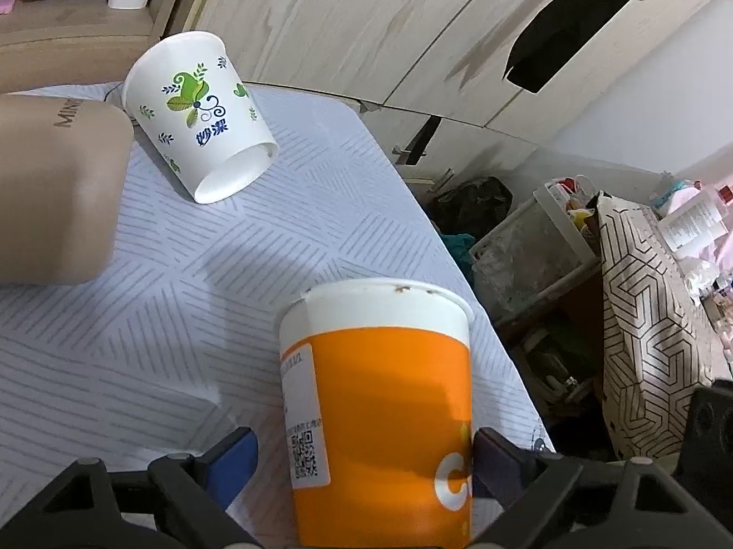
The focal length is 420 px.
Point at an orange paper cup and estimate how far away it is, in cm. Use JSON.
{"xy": [376, 354], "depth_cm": 13.1}
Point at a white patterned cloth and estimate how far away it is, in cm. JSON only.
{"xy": [138, 364], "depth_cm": 15.4}
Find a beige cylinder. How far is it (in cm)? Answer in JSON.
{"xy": [36, 226], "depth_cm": 10.4}
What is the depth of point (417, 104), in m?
0.706
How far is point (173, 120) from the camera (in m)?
0.166
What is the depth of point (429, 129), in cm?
81.1
